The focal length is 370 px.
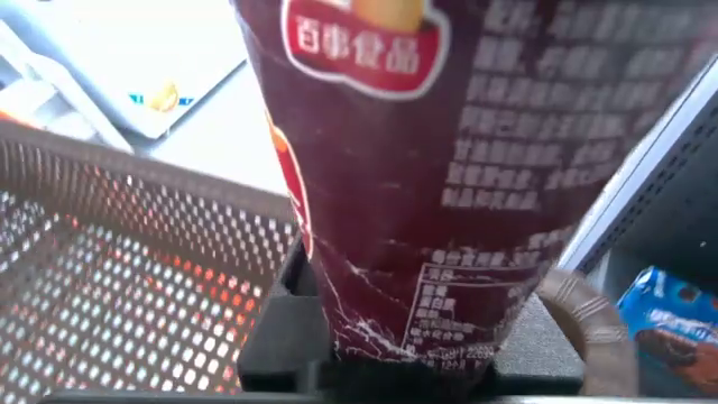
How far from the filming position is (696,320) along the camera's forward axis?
0.394 m

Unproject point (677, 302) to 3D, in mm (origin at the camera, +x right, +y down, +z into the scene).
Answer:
(356, 106, 408)

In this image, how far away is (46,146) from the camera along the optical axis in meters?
0.284

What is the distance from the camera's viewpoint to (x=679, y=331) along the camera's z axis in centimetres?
40.4

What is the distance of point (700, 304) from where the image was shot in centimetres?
39.8

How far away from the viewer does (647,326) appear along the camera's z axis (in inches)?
16.80

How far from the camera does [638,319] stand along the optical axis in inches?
17.03

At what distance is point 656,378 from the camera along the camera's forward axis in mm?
430

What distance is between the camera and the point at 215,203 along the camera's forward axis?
0.239m
